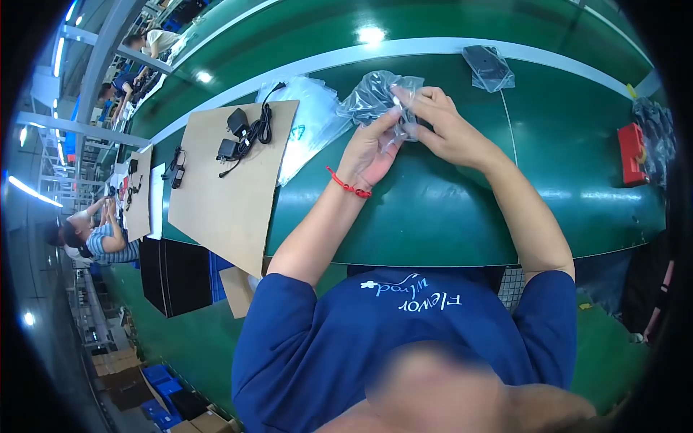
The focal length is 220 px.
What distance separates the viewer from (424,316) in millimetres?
228

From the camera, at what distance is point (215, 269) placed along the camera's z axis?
3.884 feet

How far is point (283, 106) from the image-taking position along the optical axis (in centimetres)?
42.7

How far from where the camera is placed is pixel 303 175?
16.26 inches

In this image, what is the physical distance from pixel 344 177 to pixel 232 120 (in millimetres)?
355

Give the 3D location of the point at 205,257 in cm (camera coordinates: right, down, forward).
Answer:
(-83.2, 27.5, 110.1)

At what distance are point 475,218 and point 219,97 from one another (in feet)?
2.341

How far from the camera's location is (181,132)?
0.585m

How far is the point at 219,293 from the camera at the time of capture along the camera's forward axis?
1207 millimetres

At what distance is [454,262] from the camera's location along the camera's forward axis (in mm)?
315

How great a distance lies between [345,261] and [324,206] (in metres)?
0.111

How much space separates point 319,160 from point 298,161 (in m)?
0.042

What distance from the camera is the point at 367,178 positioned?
30.6 centimetres

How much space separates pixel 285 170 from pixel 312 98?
0.160 m

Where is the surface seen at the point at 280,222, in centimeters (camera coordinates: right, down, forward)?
(-12.9, 2.3, 42.9)

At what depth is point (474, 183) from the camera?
31.7 cm

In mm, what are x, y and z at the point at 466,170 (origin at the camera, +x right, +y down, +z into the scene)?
(197, -66, 322)

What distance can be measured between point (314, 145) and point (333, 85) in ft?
0.453
